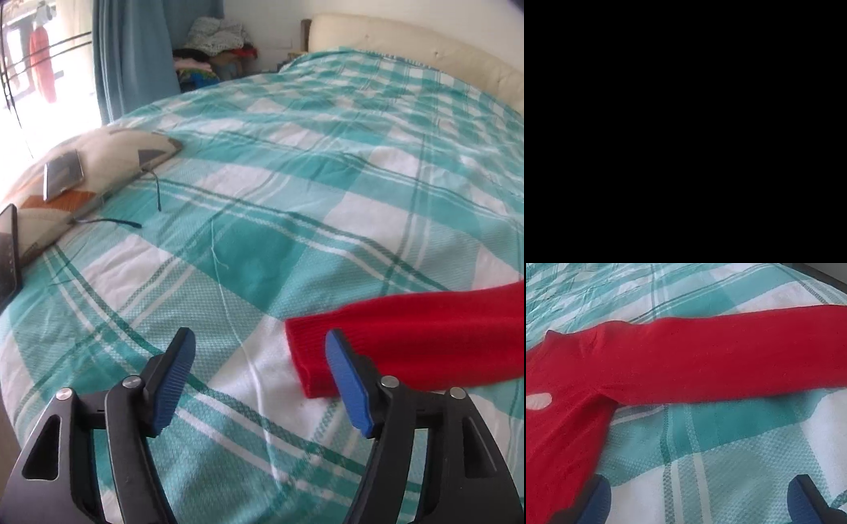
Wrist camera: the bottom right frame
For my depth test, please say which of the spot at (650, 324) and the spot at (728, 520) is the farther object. the spot at (650, 324)
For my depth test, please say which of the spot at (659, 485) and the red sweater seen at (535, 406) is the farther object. the red sweater seen at (535, 406)
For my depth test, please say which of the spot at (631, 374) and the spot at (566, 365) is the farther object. the spot at (566, 365)
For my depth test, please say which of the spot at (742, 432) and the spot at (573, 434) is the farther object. the spot at (573, 434)
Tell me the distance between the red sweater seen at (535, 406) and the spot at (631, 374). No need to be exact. ~13cm
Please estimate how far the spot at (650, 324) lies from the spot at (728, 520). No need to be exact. ~27cm
